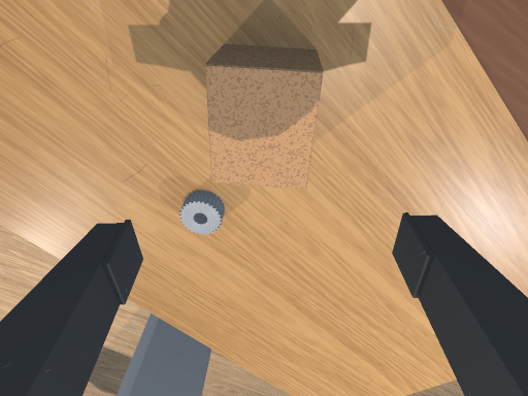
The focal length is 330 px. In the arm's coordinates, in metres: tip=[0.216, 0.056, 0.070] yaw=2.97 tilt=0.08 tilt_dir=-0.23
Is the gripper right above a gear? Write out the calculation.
Gear: at (205, 206)
Spot straight below the gripper: (279, 106)
Gap right in the picture ~ -0.062 m
Gap up in the picture ~ -0.100 m
Picture right, in the arm's axes = (cos(yaw), sin(yaw)) = (cos(2.97), sin(2.97)) = (-0.985, 0.171)
Picture up, in the arm's axes = (-sin(yaw), cos(yaw)) = (-0.171, -0.985)
Move = gap right * picture right + gap up * picture up = -0.062 * (-0.985, 0.171) + (-0.100) * (-0.171, -0.985) = (0.078, 0.088) m
Goal = tip + move = (0.216, 0.056) + (0.078, 0.088) = (0.294, 0.144) m
Length of the move = sqrt(0.078**2 + 0.088**2) = 0.118 m
Lined up (within 0.02 m)? 0.118 >= 0.02, so no
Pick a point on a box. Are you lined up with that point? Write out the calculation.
Box: at (262, 114)
Spot straight below the gripper: (279, 106)
Gap right in the picture ~ -0.009 m
Gap up in the picture ~ -0.005 m
Picture right, in the arm's axes = (cos(yaw), sin(yaw)) = (cos(2.97), sin(2.97)) = (-0.985, 0.171)
Picture up, in the arm's axes = (-sin(yaw), cos(yaw)) = (-0.171, -0.985)
Move = gap right * picture right + gap up * picture up = -0.009 * (-0.985, 0.171) + (-0.005) * (-0.171, -0.985) = (0.010, 0.003) m
Goal = tip + move = (0.216, 0.056) + (0.010, 0.003) = (0.226, 0.059) m
Length of the move = sqrt(0.010**2 + 0.003**2) = 0.010 m
Lined up (within 0.02 m)? 0.010 < 0.02, so yes
